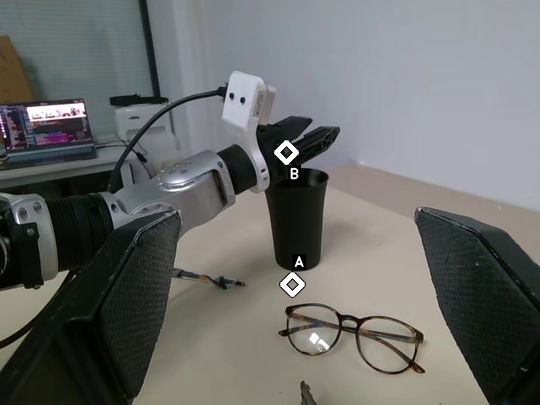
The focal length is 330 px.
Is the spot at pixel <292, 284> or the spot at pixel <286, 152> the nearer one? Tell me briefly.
I'd say the spot at pixel <286, 152>.
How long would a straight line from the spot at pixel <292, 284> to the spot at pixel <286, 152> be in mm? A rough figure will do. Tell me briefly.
Around 165 millimeters, point to point.
